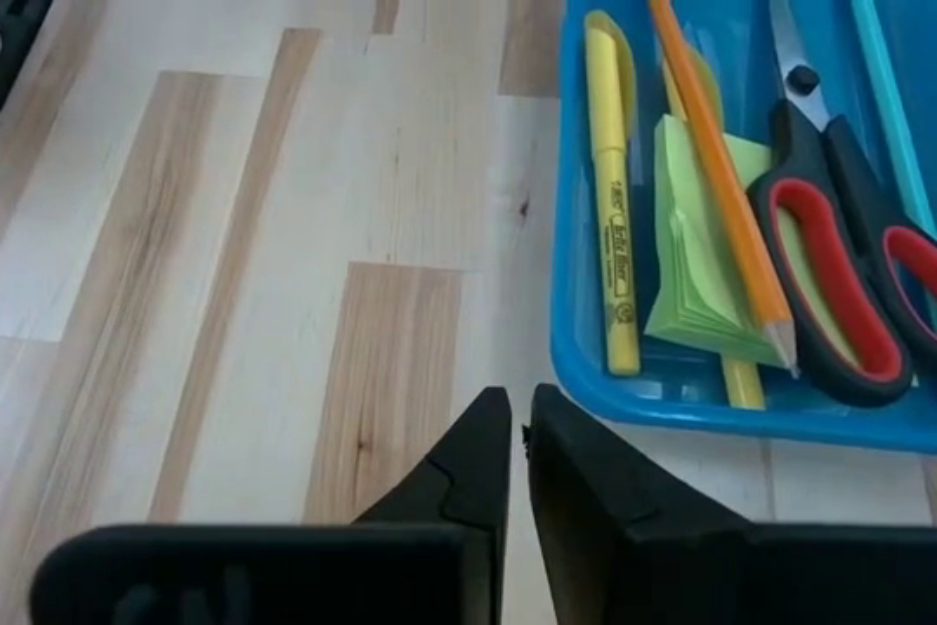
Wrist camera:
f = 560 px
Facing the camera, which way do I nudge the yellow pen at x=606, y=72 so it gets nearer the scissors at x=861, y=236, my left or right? left
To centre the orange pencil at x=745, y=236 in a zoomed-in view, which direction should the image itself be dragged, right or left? left
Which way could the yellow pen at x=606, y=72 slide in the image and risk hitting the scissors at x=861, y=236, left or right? right
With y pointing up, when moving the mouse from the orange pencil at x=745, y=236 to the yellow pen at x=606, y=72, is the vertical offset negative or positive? positive
